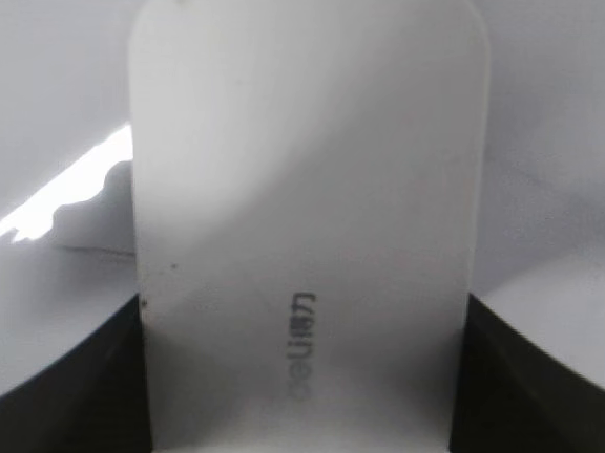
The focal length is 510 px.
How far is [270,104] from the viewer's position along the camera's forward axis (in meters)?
0.085

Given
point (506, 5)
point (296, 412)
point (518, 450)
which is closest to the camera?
point (518, 450)

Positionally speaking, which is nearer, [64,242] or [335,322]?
[335,322]

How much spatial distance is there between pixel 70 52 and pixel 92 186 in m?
0.032

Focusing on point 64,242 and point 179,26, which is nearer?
point 179,26

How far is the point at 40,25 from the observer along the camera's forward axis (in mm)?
119

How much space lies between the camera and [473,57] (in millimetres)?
85

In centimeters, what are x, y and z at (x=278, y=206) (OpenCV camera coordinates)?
(-0.4, -0.4, 8.8)

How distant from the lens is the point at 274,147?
86 mm

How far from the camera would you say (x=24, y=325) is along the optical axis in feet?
0.471

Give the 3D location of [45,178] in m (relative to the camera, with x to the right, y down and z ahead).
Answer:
(-0.065, -0.012, 0.130)

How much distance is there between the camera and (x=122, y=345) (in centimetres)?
9.0

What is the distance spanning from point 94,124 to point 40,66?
17 mm

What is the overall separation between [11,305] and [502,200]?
0.448ft

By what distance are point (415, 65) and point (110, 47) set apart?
2.98 inches

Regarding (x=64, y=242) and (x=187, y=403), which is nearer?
(x=187, y=403)

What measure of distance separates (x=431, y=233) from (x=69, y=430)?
0.206 ft

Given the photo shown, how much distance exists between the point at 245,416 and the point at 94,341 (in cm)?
3.2

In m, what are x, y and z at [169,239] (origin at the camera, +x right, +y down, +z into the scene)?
(-0.023, 0.002, 0.091)

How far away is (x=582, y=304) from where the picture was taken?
0.508 ft

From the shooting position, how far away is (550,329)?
0.156m

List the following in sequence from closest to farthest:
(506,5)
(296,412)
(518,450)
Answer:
(518,450) → (296,412) → (506,5)

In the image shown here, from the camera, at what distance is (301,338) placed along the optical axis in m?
0.095
